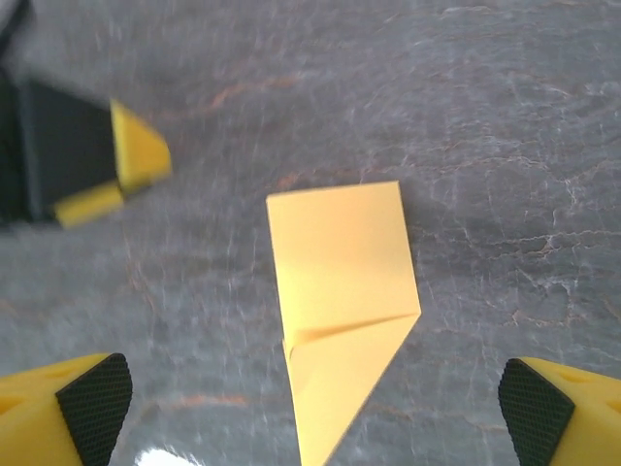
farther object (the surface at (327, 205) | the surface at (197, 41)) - the surface at (197, 41)
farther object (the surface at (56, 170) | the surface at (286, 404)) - the surface at (286, 404)
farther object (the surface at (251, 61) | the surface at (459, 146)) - the surface at (251, 61)
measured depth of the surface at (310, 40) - 352 mm
